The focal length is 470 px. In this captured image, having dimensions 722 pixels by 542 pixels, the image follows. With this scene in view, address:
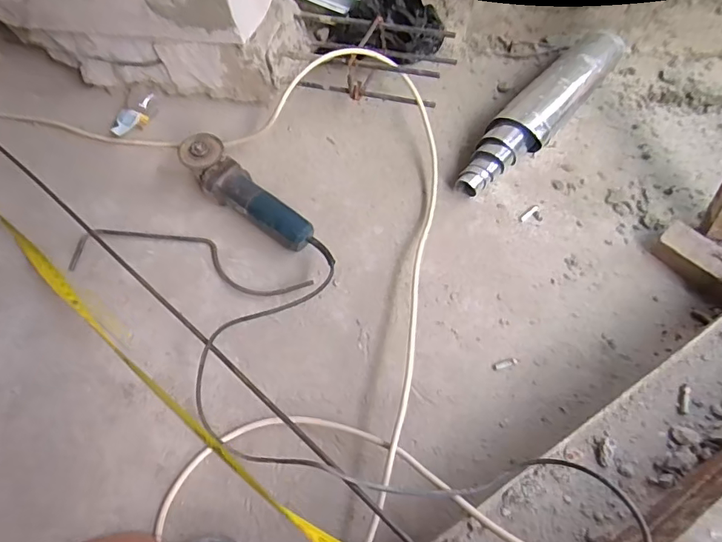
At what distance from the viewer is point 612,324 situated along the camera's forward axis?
0.700 m

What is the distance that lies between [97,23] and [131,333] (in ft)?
1.833

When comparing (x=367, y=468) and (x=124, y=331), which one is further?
(x=124, y=331)

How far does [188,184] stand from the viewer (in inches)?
33.60

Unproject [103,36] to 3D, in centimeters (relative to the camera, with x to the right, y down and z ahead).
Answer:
(-47.0, -42.7, 86.3)

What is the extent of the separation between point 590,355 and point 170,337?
0.626 metres

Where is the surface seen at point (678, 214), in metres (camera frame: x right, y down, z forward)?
(0.526, -0.093, 0.785)

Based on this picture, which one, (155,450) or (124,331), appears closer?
(155,450)

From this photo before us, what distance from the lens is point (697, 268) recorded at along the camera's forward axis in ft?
2.269

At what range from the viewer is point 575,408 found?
0.647 metres

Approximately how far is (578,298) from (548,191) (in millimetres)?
204

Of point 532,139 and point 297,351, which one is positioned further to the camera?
point 532,139

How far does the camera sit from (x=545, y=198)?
2.672 ft

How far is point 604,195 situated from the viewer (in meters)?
0.810

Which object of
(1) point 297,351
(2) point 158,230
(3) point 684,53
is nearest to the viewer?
(1) point 297,351

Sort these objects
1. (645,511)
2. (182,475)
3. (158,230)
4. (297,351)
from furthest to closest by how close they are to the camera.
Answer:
(158,230), (297,351), (182,475), (645,511)

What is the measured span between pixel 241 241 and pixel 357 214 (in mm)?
204

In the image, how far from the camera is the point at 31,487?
623 millimetres

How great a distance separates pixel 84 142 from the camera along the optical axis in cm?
89.3

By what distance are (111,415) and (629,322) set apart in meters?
0.759

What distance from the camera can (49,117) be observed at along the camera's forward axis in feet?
3.050

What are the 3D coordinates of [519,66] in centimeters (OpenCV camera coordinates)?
(31.9, -40.9, 94.9)

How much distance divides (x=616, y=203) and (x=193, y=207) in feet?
2.384
